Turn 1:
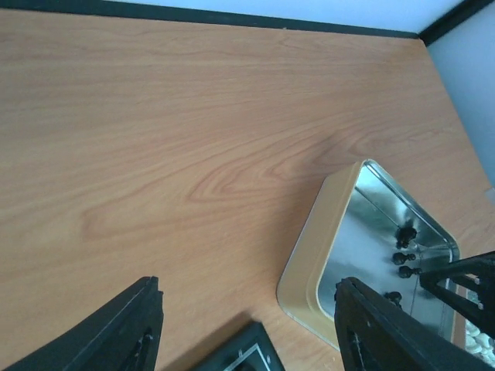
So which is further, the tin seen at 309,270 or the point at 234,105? point at 234,105
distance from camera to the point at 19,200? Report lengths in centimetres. 22.0
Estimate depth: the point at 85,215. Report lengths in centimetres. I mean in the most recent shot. 23.8
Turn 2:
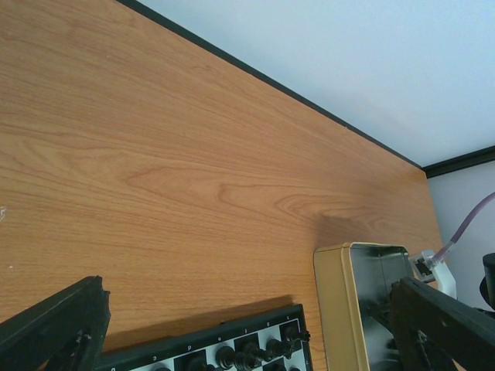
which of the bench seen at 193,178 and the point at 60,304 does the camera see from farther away bench seen at 193,178
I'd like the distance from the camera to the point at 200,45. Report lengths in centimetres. 42.4
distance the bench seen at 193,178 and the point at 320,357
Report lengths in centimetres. 27.6
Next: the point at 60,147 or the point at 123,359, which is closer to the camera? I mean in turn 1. point at 123,359
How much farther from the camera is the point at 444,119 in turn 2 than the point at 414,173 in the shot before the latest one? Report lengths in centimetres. 17.0
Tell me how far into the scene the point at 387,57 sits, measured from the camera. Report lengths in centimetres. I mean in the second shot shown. 47.1
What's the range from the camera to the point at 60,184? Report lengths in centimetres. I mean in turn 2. 24.8
